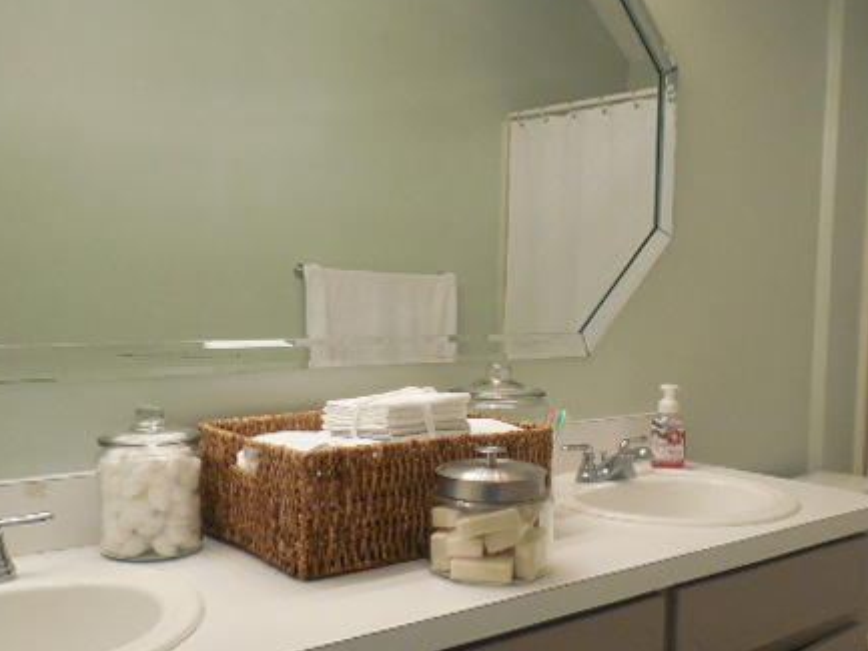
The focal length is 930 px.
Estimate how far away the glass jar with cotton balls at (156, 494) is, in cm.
135.8
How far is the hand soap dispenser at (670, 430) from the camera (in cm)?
209.4
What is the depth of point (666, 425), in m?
2.07
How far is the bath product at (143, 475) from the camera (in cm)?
135.8
